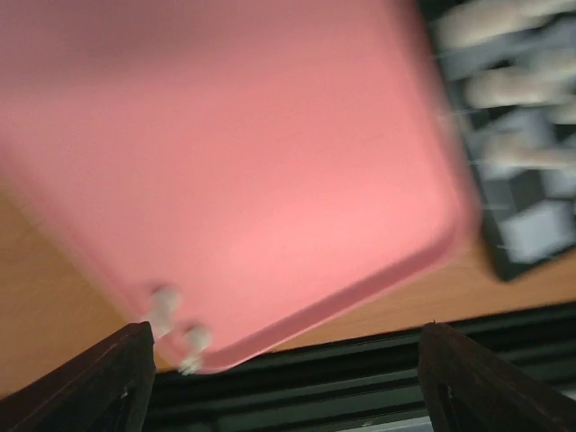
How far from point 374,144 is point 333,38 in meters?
0.06

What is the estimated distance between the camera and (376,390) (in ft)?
0.94

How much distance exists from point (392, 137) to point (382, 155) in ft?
0.04

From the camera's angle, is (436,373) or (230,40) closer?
(436,373)

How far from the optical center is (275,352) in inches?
10.46

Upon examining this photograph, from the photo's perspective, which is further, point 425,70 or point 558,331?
point 558,331

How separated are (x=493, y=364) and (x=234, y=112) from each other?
169mm

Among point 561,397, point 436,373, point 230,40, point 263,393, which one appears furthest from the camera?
point 263,393

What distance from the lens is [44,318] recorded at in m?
0.24

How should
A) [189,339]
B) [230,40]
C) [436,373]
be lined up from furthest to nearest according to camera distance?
[189,339] > [230,40] > [436,373]

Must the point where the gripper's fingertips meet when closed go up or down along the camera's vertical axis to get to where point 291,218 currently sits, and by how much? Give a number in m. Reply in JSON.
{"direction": "up", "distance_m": 0.034}

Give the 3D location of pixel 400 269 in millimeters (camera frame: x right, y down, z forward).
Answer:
(78, 34, 235)

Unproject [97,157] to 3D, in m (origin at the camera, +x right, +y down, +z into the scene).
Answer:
(-0.106, -0.035, 0.199)

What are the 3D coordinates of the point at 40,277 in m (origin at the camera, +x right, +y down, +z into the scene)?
(-0.158, 0.039, 0.226)

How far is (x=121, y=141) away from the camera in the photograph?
19.7cm

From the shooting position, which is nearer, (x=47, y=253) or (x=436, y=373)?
(x=436, y=373)

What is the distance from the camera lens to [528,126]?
0.640ft

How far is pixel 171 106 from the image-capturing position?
0.629 feet

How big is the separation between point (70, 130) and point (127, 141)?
3.0cm

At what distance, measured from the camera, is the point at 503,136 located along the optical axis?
19.6 centimetres

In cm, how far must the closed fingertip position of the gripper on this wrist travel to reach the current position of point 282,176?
13.0

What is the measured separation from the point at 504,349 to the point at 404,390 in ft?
0.28

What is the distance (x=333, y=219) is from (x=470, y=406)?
157 mm

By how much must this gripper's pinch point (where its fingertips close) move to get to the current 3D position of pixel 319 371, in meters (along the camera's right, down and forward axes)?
(0.026, 0.086, 0.179)

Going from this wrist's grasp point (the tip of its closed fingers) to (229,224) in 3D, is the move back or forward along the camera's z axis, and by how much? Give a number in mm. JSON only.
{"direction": "forward", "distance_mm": 125}

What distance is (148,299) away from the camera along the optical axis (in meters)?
0.23

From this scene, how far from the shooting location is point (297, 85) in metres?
0.19
